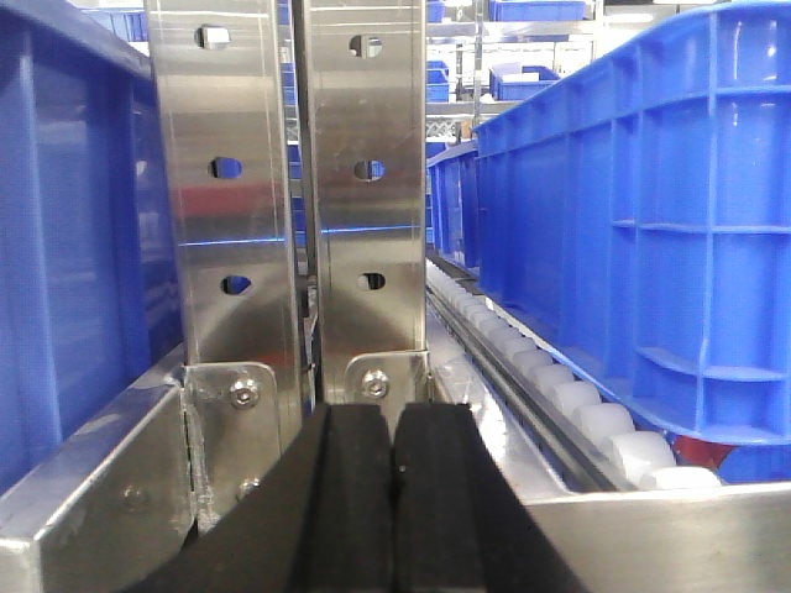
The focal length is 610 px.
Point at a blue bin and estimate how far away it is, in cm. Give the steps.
Position in the image: (635, 188)
Edge pixels: (634, 40), (634, 409)
Size in pixels = 409 − 40 = 369 px
Physical size ≈ 16.4 cm
Depth = focal length × physical size ÷ size in pixels = 610 × 16.4 ÷ 369 = 27.1 cm
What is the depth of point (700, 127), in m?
0.225
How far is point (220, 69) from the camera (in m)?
0.231
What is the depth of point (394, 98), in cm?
24.5
